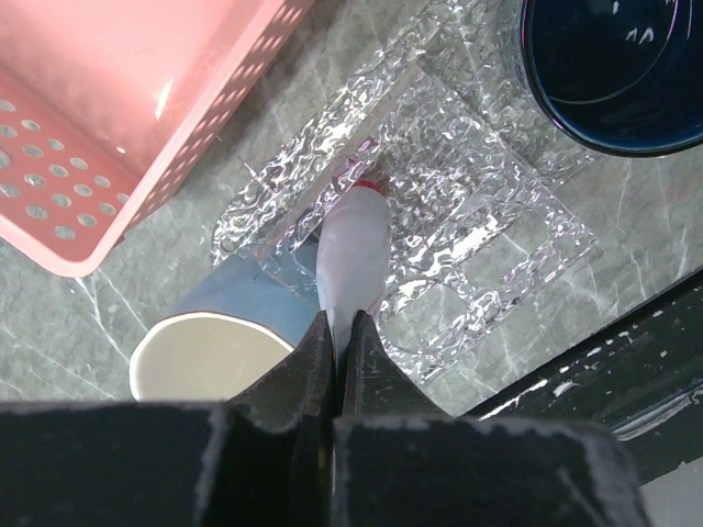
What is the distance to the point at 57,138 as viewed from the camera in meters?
0.260

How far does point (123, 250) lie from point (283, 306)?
16.6 centimetres

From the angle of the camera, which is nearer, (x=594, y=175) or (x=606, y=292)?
(x=594, y=175)

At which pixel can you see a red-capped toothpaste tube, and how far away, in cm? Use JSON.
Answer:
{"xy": [353, 247], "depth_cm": 17.3}

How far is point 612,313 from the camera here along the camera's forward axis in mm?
278

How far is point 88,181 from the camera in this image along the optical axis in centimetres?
25.4

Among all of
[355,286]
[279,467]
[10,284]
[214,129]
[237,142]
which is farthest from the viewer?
[10,284]

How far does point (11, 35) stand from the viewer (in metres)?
0.258

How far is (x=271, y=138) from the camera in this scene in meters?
0.264

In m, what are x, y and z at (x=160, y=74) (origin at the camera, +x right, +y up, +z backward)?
(-0.101, 0.101, -0.255)

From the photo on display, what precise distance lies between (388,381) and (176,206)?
0.235 meters

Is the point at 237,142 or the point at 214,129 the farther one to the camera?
the point at 237,142

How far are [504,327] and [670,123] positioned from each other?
0.507 feet

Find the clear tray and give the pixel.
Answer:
[498, 220]

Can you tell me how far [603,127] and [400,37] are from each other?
10.8 cm

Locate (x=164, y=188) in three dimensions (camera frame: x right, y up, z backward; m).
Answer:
(-0.095, 0.038, -0.244)

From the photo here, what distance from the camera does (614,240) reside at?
0.261m

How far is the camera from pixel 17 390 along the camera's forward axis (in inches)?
14.63

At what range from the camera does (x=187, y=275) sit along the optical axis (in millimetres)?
308
